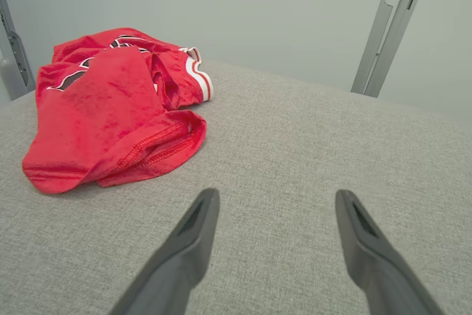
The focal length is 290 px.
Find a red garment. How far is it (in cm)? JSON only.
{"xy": [116, 137], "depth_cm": 22.6}
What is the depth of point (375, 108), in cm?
40.6
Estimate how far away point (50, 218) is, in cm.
20.0
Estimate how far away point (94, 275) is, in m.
0.178
